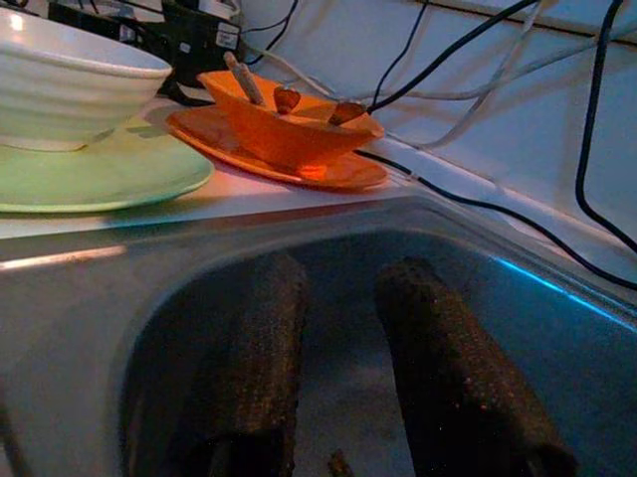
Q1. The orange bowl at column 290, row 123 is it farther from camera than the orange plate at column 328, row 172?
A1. no

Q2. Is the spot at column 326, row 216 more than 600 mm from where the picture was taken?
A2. no

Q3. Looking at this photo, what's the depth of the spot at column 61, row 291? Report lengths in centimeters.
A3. Estimated at 15.2 cm.

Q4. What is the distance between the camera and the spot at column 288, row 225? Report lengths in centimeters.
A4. I'd estimate 28.5 cm.

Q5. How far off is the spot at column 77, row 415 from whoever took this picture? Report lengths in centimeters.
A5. Its depth is about 11.1 cm.

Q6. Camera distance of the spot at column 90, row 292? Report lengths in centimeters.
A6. Somewhere near 15.6 cm.

